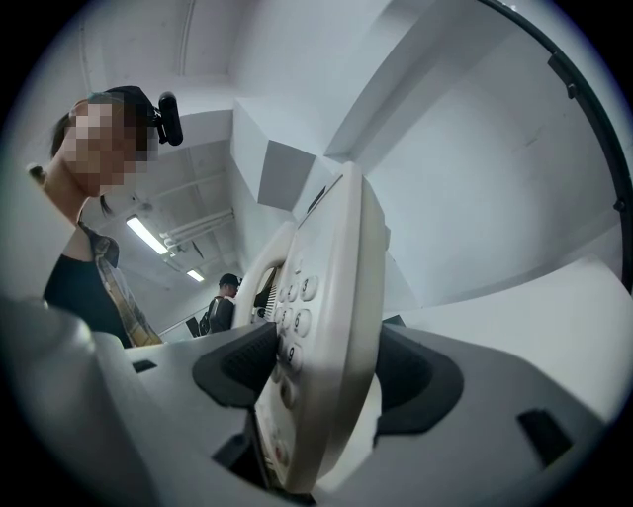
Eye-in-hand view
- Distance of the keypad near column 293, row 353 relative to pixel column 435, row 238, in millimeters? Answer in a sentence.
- The distance separating pixel column 435, row 238 and the keypad near column 293, row 353 is roughly 644 millimetres.
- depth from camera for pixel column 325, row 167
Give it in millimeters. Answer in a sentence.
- Pixel column 325, row 167 sits 537 millimetres from the camera.
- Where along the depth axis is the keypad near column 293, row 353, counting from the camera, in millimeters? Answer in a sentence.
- The keypad near column 293, row 353 lies at roughly 75 millimetres from the camera.
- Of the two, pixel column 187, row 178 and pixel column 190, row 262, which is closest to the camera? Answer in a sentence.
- Depth-wise, of pixel column 187, row 178 and pixel column 190, row 262, the nearer is pixel column 187, row 178.
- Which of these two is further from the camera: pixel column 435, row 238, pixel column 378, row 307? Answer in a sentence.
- Between pixel column 435, row 238 and pixel column 378, row 307, the more distant from the lens is pixel column 435, row 238.
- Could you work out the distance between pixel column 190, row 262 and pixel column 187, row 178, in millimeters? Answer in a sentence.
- Between pixel column 190, row 262 and pixel column 187, row 178, the distance is 2418 millimetres.
